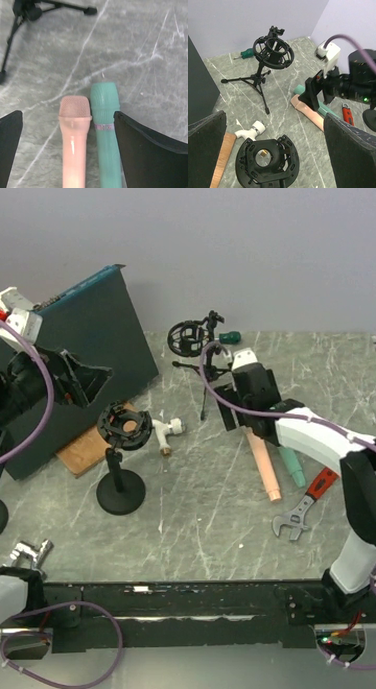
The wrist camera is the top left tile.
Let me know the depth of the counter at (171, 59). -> Depth: 33.3 centimeters.
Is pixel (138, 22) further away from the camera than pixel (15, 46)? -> yes
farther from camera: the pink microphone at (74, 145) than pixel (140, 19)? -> no
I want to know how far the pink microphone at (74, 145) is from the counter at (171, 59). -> Somewhere around 23.9 centimeters.
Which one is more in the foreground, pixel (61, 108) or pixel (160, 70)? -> Pixel (61, 108).
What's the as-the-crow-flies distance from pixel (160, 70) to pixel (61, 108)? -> Just about 19.8 centimeters.
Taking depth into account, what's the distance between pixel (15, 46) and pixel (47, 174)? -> Looks like 20.7 centimeters.
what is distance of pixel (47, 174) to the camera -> 25.8 centimeters or so.
